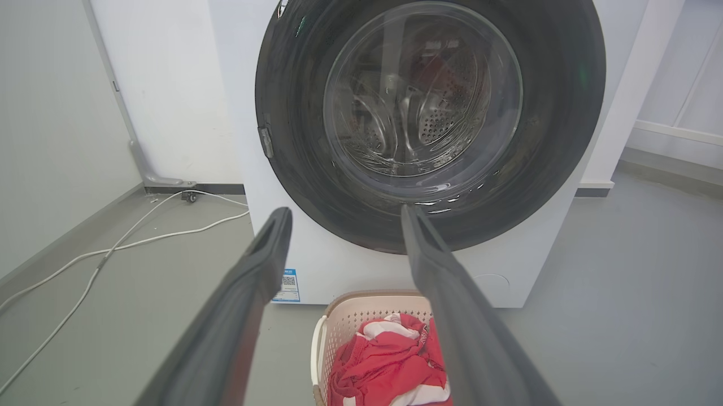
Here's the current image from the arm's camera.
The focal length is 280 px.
1. In this picture, how far from the camera is the spot at pixel (x=95, y=321)? Reply in plain English.
The estimated depth of the spot at pixel (x=95, y=321) from the camera is 661 millimetres.
2. What is the distance between the camera and the spot at pixel (x=104, y=195)? Reply in plain English.
The distance from the camera to the spot at pixel (x=104, y=195) is 973 millimetres.
3. Camera distance of the spot at pixel (x=583, y=141)? Reply in plain English.
The spot at pixel (x=583, y=141) is at a depth of 390 millimetres.
